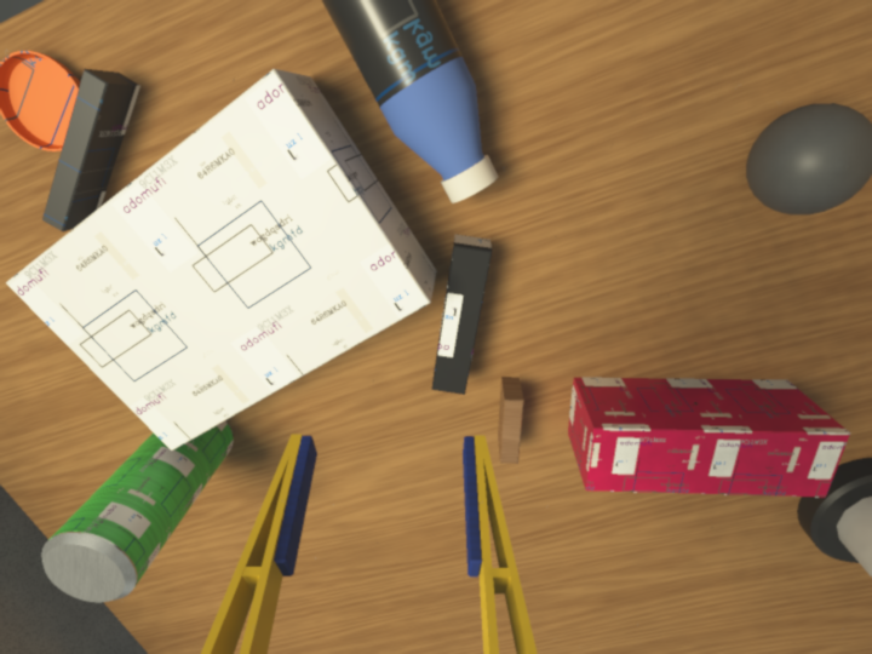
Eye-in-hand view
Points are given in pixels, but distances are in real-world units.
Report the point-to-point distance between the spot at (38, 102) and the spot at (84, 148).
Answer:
57 millimetres.
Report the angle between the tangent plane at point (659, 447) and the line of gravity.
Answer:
90°.
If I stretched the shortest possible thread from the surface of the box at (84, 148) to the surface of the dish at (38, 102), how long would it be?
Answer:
4 millimetres.
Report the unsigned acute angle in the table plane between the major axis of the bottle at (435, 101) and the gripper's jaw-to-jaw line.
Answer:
60°.
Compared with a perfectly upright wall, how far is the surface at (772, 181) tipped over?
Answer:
26°.
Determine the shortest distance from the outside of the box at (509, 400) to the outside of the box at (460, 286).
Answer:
26 millimetres.
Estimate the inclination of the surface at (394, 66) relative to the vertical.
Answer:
76°.
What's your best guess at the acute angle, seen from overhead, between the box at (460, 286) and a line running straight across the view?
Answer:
82°.
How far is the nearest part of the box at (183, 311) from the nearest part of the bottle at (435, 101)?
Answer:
27 millimetres.
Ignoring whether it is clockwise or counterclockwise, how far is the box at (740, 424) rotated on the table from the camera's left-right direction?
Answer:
1°.
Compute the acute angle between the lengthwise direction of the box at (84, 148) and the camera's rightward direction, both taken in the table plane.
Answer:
58°.
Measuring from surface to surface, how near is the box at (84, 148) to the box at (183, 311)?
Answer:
10 millimetres.
